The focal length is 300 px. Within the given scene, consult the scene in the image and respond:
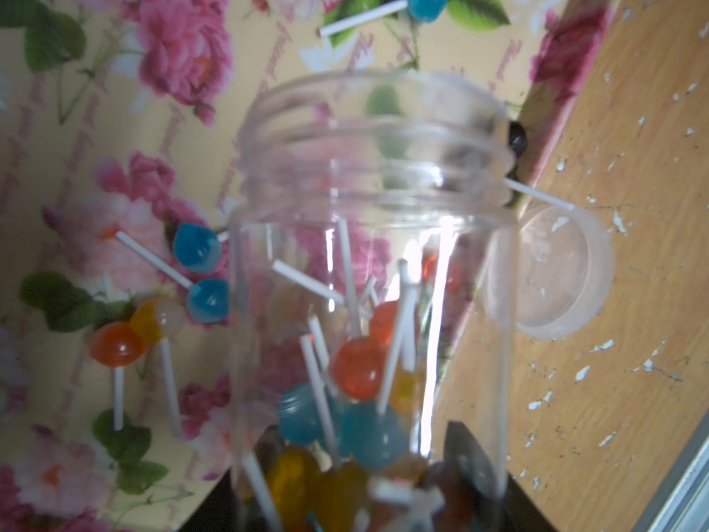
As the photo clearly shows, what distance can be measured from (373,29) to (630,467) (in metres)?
0.259

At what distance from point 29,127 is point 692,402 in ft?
1.092

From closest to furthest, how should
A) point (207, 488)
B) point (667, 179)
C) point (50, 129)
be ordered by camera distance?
point (50, 129) < point (207, 488) < point (667, 179)

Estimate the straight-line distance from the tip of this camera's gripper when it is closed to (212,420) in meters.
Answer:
0.061

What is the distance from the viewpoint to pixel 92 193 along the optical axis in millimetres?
97

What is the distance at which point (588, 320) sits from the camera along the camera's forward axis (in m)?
0.147

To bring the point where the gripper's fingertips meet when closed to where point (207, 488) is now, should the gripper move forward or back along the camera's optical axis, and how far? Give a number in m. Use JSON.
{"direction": "forward", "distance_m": 0.026}

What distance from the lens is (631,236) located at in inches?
5.70

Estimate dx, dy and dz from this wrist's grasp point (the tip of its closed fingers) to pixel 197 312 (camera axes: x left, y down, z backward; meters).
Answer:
(0.056, -0.036, -0.010)

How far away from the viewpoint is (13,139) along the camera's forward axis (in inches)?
3.61

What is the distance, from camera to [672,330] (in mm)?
161

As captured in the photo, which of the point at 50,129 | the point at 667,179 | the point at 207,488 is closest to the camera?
the point at 50,129

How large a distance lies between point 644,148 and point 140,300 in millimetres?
222

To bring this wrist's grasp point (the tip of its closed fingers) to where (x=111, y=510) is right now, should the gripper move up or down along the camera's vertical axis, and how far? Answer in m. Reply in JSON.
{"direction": "down", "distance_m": 0.037}

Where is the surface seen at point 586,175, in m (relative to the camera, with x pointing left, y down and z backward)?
(-0.106, -0.038, -0.134)

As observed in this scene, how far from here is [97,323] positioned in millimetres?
104

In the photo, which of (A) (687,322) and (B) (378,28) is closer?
(B) (378,28)

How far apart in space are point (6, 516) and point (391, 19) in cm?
21.6

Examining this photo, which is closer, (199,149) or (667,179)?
(199,149)

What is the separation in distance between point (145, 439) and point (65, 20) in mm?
130

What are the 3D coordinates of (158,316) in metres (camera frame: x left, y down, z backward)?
(0.068, 0.017, -0.105)

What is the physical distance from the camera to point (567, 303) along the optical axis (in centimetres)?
14.2

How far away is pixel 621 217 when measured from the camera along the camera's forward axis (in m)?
0.142

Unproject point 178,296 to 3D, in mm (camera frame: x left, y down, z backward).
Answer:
(62, 10, -107)

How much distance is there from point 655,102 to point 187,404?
235mm

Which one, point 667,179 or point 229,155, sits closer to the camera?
point 229,155

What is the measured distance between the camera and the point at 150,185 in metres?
0.100
